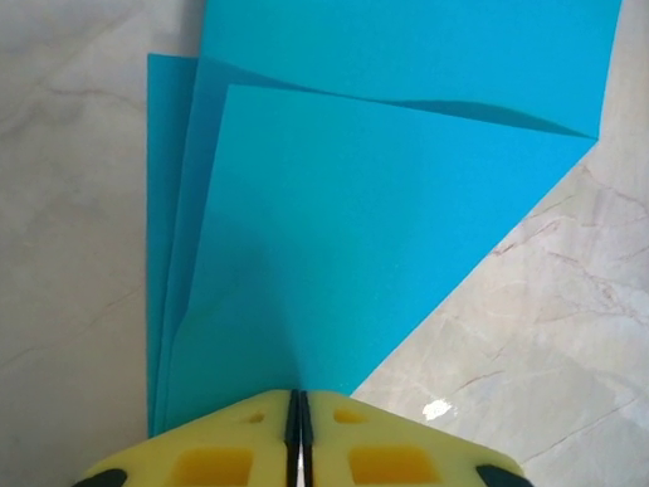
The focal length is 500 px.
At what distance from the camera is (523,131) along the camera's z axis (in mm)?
110

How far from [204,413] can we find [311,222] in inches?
1.45

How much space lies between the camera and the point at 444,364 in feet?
0.40

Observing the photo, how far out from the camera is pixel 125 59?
6.2 cm

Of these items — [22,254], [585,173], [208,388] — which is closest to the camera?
[22,254]

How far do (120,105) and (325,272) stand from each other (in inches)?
1.73

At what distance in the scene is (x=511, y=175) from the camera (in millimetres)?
112

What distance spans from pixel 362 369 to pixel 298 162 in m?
0.05

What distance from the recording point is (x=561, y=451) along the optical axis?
17.4 cm

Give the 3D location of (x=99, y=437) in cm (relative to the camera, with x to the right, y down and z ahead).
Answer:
(-3.4, 3.0, 7.4)

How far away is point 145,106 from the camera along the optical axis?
0.07 m

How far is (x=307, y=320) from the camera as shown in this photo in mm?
89

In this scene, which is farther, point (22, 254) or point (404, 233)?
point (404, 233)

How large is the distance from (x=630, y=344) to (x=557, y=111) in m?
0.11

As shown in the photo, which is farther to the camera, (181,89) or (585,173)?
(585,173)

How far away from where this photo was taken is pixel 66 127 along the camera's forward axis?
60 mm

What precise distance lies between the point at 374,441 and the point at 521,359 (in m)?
0.09

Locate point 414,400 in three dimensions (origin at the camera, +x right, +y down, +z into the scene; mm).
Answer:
(21, 37, 118)

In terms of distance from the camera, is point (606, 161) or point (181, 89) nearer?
point (181, 89)

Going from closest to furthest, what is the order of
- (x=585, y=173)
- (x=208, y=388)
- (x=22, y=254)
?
1. (x=22, y=254)
2. (x=208, y=388)
3. (x=585, y=173)

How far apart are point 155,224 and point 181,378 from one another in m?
0.03

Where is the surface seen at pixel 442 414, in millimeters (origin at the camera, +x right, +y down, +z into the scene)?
(29, 43, 126)

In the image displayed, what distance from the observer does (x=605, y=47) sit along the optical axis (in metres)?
0.12
